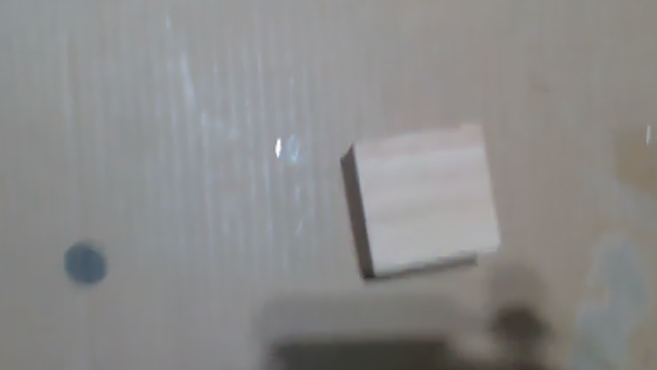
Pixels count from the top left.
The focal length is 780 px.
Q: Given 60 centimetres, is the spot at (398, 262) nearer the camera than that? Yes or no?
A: Yes.
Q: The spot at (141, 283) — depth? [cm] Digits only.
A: 40.6
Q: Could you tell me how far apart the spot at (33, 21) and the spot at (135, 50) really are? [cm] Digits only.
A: 5.5
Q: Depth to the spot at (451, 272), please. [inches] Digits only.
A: 16.6
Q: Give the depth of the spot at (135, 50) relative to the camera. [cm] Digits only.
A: 41.3
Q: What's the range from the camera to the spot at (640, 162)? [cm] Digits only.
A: 43.5
